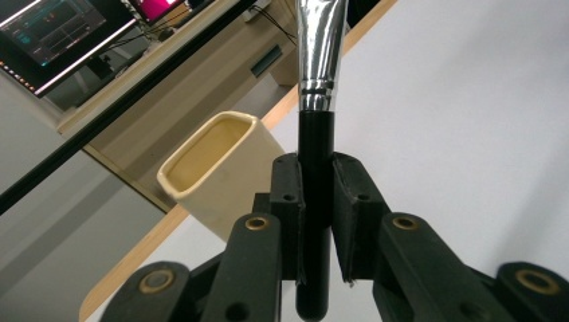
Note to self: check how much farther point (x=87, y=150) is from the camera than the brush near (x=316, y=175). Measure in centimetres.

111.2cm

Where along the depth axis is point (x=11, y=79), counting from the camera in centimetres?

129.1cm

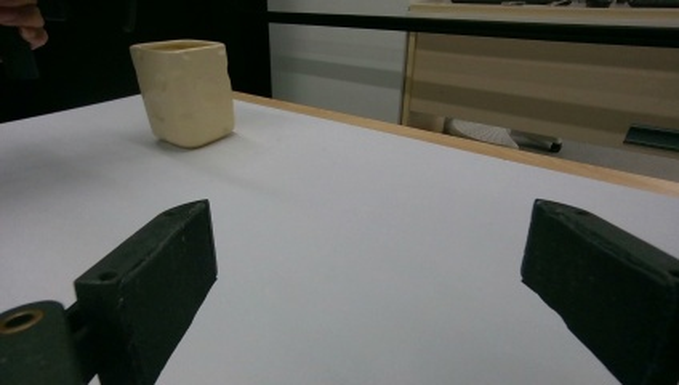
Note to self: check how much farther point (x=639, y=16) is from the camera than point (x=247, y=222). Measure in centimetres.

63.4cm

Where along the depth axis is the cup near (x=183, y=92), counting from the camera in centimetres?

37.2cm

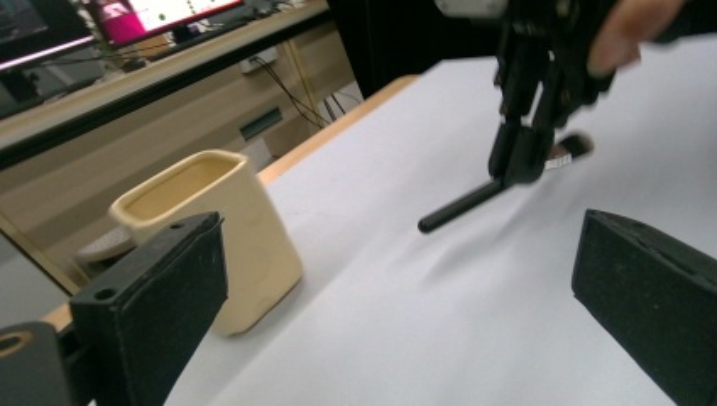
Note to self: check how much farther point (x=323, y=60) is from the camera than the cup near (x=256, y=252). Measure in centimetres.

150.7cm

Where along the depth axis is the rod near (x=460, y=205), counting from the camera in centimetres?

25.4cm

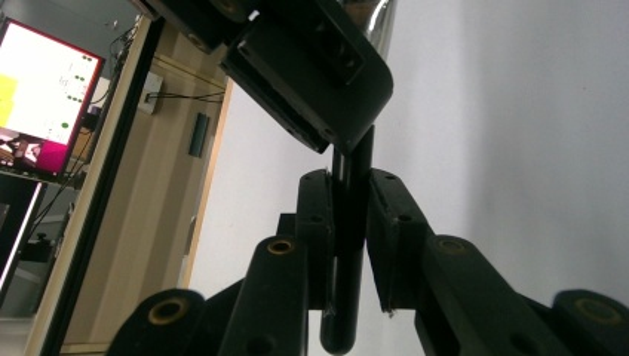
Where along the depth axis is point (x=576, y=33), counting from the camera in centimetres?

12.8cm

